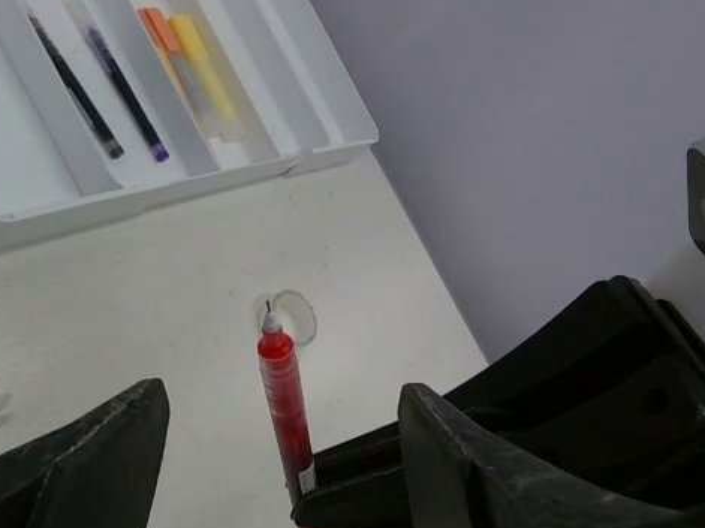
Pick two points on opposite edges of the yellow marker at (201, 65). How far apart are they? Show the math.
Physical span ~ 11.8 cm
Endpoints: (179, 14), (235, 140)
Apparent span = sqrt((235 - 179)**2 + (140 - 14)**2) = 138 px
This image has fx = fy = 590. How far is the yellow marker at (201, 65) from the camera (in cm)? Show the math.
Depth = focal length * physical span / apparent span = 590 * 11.8 / 138 = 50.4 cm
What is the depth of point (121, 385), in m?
0.380
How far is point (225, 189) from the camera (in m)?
0.504
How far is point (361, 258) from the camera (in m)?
0.610
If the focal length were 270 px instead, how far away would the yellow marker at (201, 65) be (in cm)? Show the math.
Depth = focal length * physical span / apparent span = 270 * 11.8 / 138 = 23.1 cm
